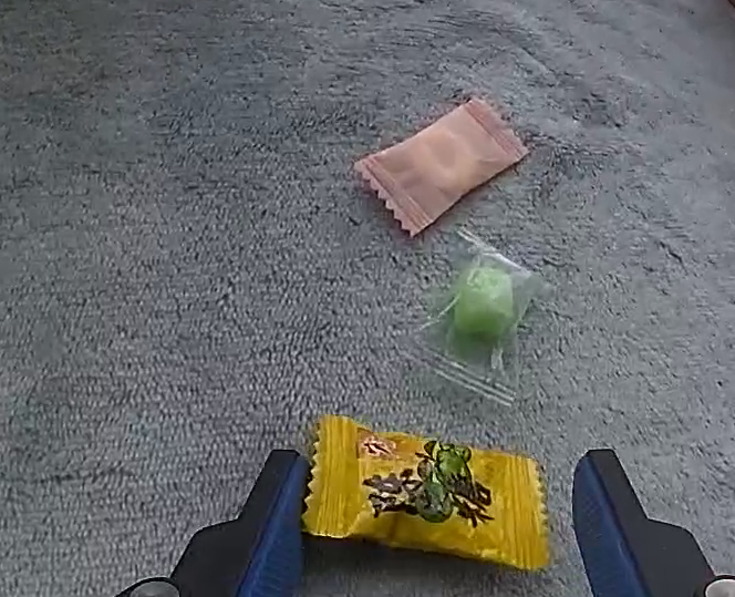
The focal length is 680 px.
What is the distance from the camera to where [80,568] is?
0.362ft

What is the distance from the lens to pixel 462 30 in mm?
198

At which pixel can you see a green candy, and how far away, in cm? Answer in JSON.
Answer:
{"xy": [483, 309], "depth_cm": 14.3}

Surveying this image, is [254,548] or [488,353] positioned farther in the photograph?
[488,353]

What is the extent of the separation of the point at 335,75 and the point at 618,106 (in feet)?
0.298

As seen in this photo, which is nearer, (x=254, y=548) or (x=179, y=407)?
(x=254, y=548)

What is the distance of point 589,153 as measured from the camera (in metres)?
0.185

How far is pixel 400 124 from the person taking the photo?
0.174 meters

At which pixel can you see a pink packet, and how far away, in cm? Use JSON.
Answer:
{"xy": [441, 165], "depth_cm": 16.5}

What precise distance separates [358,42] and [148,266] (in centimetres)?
9.1

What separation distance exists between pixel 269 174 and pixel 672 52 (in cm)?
16.4

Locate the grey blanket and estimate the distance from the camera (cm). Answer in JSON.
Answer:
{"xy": [18, 276], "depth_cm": 13.3}

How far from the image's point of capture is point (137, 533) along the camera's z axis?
0.116 m

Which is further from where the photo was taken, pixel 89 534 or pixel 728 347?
pixel 728 347

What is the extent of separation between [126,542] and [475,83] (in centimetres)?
15.2

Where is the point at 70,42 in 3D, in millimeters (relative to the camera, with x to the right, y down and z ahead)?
(-82, -68, 163)

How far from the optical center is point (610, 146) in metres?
0.188

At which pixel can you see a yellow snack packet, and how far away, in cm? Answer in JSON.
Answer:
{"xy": [427, 497], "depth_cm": 12.2}

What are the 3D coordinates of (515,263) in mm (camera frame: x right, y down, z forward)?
(34, -8, 154)

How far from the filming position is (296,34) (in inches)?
7.15

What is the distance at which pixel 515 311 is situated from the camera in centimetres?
14.5
